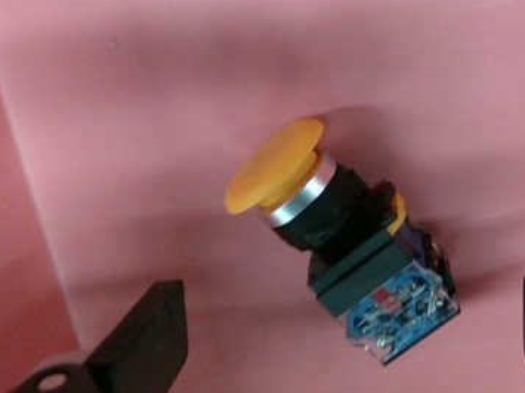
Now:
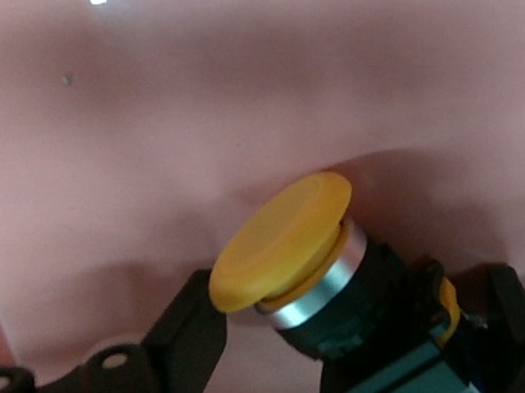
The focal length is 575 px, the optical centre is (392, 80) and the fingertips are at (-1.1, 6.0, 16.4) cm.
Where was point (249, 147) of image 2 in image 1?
[252, 107]
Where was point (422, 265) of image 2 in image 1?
[380, 187]
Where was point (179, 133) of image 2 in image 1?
[201, 100]
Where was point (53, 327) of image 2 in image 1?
[98, 264]
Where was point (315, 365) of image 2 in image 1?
[303, 261]
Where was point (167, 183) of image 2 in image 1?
[191, 142]
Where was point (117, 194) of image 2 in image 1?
[151, 153]
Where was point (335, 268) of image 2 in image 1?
[312, 182]
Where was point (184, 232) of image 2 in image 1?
[205, 180]
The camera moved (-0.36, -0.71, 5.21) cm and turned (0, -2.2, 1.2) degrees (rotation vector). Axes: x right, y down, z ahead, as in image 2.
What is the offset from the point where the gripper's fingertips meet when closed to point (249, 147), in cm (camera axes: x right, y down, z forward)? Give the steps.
In image 1: (252, 107)
Lens distortion: small
Corrected for the turn = (252, 107) rotated by (0, 2.2, -1.2) degrees = (276, 109)
Disparity in y = 109 − 147 = -38 px
Pixels from centre = 109 − 80 = 29 px
Depth = (focal length × move down − pixels from centre × move ahead) ÷ disparity = (575 × (-0.71) − 29 × 5.21) ÷ (-38) = (-408.25 − 151.09) ÷ (-38) = -559.34 ÷ (-38) = 14.7 cm
Right of the camera = (x − centre x) × depth ÷ focal length = (249 − 392) × 14.7 ÷ 575 = -3.7 cm
Down from the camera = (y − centre y) × depth ÷ focal length = (147 − 80) × 14.7 ÷ 575 = 1.7 cm
Offset = (right, down, depth) − fingertips = (-3.7, 1.7, 14.7) − (-1.1, 6.0, 16.4) = (-2.6, -4.3, -1.7) cm
Between the fingers? no
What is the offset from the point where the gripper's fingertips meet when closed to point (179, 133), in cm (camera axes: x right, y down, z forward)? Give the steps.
In image 1: (201, 100)
Lens distortion: small
Corrected for the turn = (201, 100) rotated by (0, 2.2, -1.2) degrees = (226, 103)
Disparity in x = 226 − 179 = 47 px
Pixels from centre = 226 − 392 = -166 px
Depth = (focal length × move right − pixels from centre × move ahead) ÷ disparity = (575 × (-0.36) − (-166) × 5.21) ÷ 47 = (-207 − (-864.86)) ÷ 47 = 657.86 ÷ 47 = 14.0 cm
Right of the camera = (x − centre x) × depth ÷ focal length = (179 − 392) × 14.0 ÷ 575 = -5.2 cm
Down from the camera = (y − centre y) × depth ÷ focal length = (133 − 80) × 14.0 ÷ 575 = 1.3 cm
Offset = (right, down, depth) − fingertips = (-5.2, 1.3, 14.0) − (-1.1, 6.0, 16.4) = (-4.1, -4.7, -2.4) cm
Between the fingers? no
